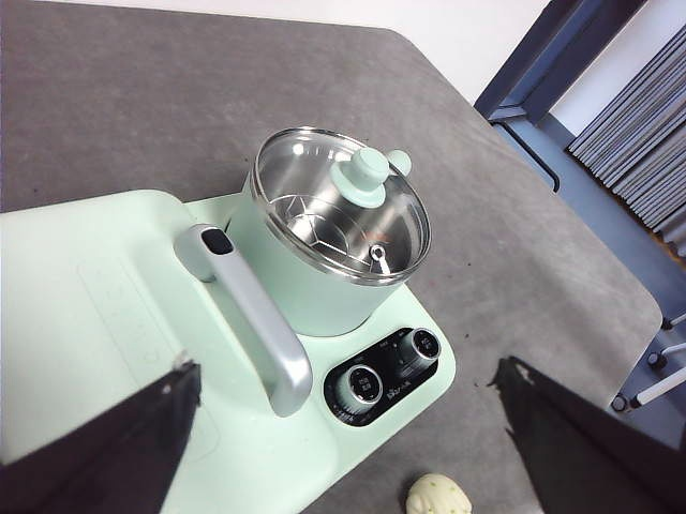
Do I correct left or right to get aligned with the ridged bun @ (x=437, y=496)?
Right
